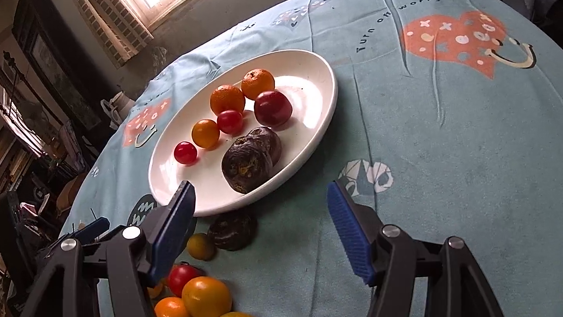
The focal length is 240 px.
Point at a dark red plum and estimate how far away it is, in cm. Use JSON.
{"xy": [272, 108], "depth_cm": 24.5}
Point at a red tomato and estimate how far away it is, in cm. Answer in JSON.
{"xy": [182, 278], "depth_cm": 16.4}
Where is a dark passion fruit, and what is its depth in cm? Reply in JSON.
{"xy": [232, 230], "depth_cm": 18.2}
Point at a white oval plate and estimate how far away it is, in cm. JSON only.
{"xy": [305, 118], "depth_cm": 24.9}
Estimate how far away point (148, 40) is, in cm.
115.4
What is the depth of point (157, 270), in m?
0.063
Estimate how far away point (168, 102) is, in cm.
49.2
